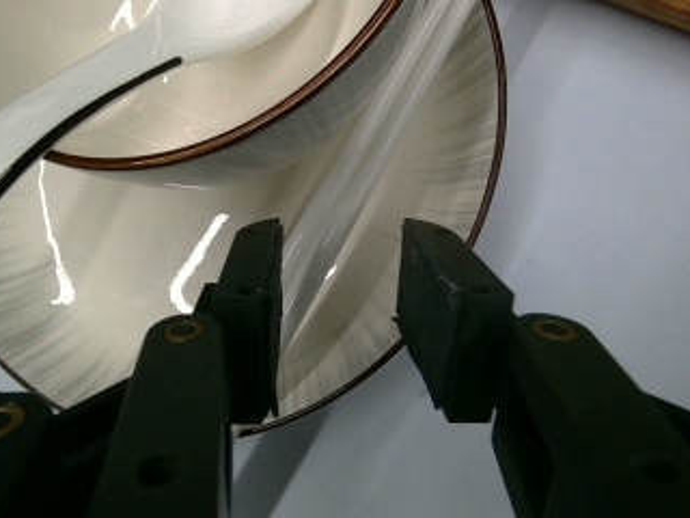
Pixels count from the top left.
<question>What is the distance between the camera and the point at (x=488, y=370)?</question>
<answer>8.0 centimeters</answer>
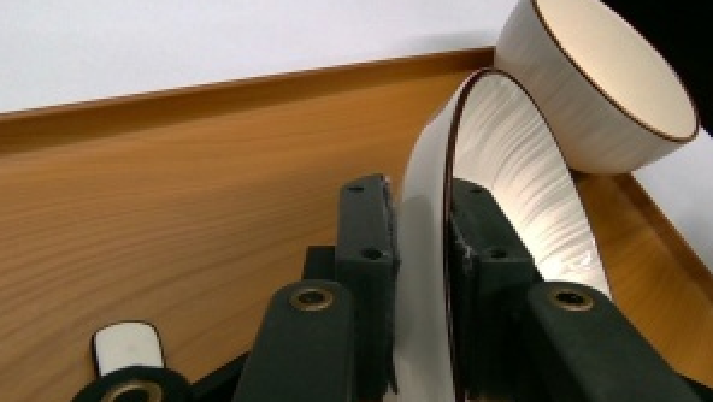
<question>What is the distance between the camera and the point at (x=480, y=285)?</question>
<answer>8.0 centimeters</answer>
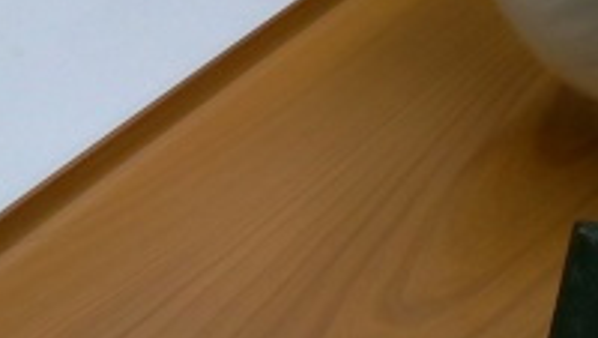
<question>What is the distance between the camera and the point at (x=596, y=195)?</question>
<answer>24.3 centimeters</answer>
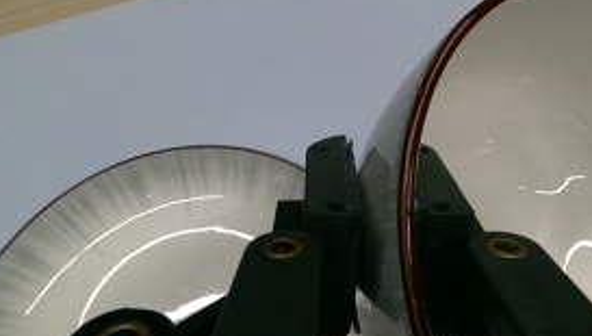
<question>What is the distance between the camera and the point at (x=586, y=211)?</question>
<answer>16.3 centimeters</answer>
